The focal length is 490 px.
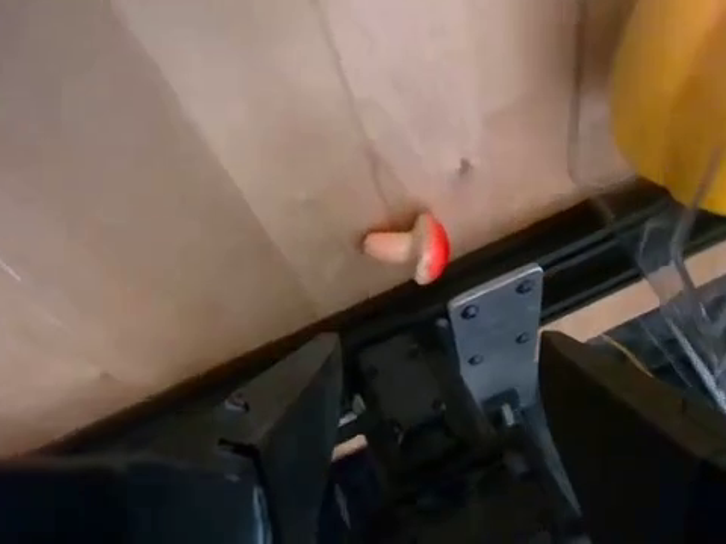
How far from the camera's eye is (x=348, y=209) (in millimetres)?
199

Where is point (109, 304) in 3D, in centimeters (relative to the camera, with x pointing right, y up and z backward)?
(-9.7, -1.3, -19.4)

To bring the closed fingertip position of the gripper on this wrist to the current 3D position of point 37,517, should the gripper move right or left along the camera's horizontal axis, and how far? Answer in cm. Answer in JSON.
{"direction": "left", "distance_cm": 4.1}

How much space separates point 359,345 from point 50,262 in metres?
0.13

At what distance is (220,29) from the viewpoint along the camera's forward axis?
13.5cm

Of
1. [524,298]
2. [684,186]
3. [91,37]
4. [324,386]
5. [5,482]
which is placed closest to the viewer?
[5,482]

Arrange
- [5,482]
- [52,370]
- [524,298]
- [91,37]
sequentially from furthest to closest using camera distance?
[524,298] → [52,370] → [91,37] → [5,482]

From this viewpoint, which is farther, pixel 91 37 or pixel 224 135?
pixel 224 135

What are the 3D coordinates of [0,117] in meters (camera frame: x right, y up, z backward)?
(-0.095, 0.041, -0.133)

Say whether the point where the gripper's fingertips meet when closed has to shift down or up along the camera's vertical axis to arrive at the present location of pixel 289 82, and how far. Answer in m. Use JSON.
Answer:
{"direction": "up", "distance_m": 0.077}

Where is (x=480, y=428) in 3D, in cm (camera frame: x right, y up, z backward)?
(4.9, -6.6, -20.5)

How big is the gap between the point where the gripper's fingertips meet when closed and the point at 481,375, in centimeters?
21.0

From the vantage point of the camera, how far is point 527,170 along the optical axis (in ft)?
0.71

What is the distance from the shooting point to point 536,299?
262mm

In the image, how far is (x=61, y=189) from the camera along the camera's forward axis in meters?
0.15

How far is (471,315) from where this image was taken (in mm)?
243

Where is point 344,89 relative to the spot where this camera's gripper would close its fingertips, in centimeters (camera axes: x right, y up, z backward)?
(-2.2, 7.7, -5.2)

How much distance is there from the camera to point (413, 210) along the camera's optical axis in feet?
0.70

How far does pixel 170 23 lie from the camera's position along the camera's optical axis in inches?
5.12

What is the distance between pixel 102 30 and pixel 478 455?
0.641ft

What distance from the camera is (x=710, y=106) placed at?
0.480 feet

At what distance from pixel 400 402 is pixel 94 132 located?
5.95 inches

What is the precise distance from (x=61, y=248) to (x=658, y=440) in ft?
0.58

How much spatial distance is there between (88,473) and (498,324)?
24.8 cm

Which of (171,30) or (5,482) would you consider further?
(171,30)

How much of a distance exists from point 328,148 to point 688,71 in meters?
0.12

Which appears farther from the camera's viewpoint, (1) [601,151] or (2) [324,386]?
(1) [601,151]
